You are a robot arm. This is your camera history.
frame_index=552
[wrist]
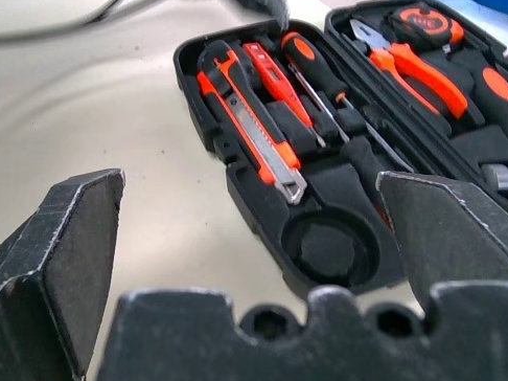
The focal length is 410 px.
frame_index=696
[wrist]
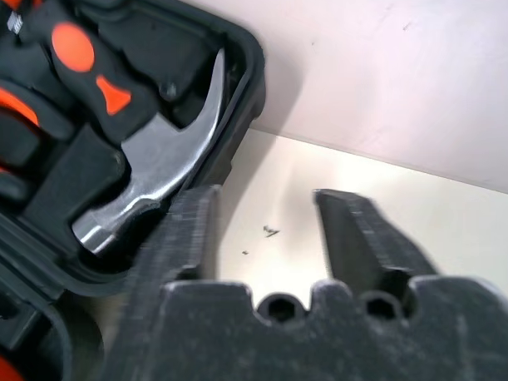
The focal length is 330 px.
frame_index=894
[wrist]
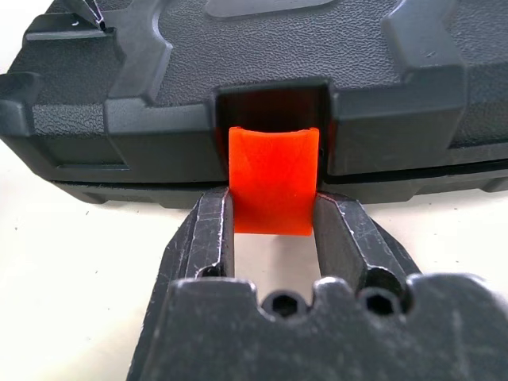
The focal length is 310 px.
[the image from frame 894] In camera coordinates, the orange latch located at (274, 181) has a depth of 4.0 inches.
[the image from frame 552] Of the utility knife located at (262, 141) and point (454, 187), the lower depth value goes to point (454, 187).
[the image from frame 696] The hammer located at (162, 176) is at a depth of 5.8 inches.
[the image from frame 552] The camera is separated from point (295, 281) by 9.4 inches.
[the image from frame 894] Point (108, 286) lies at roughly 5.4 inches from the camera.
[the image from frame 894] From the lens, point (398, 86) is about 3.6 inches away.
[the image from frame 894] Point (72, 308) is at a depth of 5.3 inches.
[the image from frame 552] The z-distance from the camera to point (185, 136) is 12.3 inches.
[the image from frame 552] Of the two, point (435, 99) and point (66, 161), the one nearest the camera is point (66, 161).
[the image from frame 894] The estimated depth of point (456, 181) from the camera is 4.8 inches.
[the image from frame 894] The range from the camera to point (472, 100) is 3.6 inches.
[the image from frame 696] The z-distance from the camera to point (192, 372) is 1.7 inches.
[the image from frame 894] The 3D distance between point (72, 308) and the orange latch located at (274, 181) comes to 4.2 inches.
